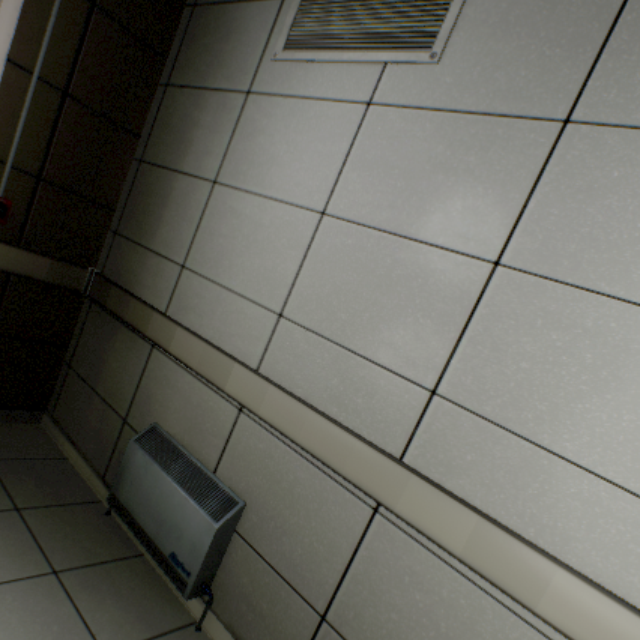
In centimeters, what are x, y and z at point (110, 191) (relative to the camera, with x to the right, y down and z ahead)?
(-138, -83, 319)

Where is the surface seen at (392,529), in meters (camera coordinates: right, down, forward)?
(0.26, 0.77, 1.69)

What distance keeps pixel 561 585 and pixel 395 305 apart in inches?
41.5

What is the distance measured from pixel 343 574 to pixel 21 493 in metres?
1.85

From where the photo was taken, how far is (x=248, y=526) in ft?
6.76

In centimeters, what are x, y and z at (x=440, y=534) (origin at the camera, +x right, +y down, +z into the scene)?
(40, 71, 155)

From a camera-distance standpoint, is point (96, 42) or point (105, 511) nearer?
point (105, 511)

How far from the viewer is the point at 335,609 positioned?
1.74m

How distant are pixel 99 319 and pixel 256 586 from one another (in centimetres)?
202

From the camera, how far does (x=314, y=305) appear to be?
83.3 inches

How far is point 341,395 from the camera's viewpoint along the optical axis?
1937mm

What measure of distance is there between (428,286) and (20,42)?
2.51 meters

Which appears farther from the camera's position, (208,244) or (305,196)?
(208,244)

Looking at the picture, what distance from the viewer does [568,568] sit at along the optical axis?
1.34 metres

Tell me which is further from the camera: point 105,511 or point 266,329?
point 105,511

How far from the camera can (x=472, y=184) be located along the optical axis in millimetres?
1827

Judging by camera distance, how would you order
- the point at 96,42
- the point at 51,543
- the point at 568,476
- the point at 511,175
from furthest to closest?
the point at 96,42, the point at 51,543, the point at 511,175, the point at 568,476

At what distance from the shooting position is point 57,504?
8.16ft

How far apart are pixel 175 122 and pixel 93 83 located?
1.64ft

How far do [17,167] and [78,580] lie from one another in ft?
7.44

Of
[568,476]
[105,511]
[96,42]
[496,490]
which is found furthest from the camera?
[96,42]

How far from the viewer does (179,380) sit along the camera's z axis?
253 centimetres

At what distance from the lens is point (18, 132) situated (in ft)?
8.85
